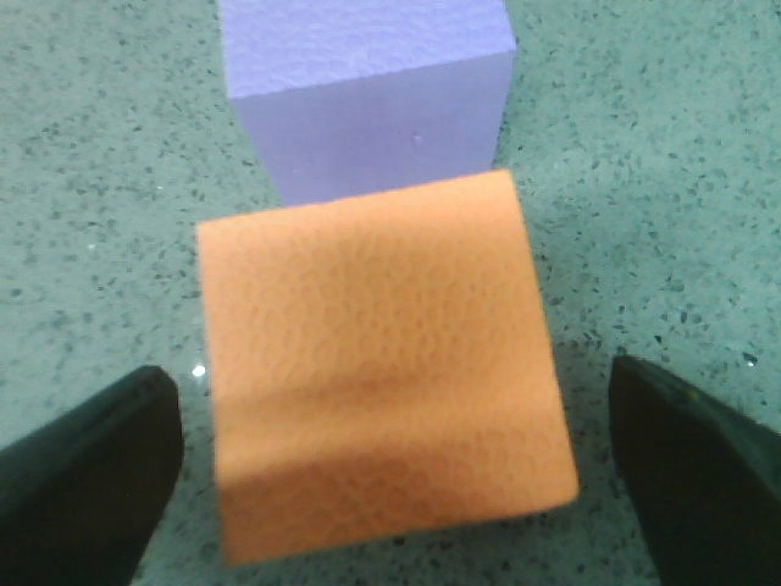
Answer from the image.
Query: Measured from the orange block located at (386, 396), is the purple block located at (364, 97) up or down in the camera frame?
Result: Up.
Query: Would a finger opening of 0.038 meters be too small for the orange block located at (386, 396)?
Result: Yes.
